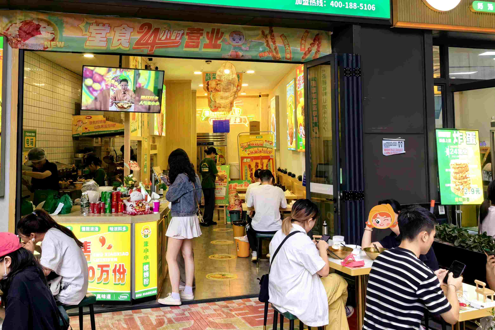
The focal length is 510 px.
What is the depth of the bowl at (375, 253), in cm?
410.5
